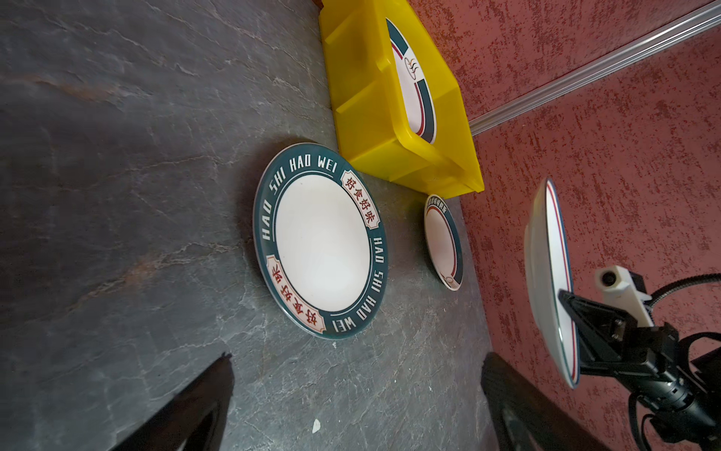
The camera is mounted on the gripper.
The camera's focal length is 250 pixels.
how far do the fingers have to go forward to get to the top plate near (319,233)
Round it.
about 16 centimetres
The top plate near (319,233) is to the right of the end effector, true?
no
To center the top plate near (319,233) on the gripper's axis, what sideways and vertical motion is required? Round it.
left 4 centimetres, down 4 centimetres
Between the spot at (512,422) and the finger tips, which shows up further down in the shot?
the spot at (512,422)
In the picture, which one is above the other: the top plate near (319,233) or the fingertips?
the top plate near (319,233)
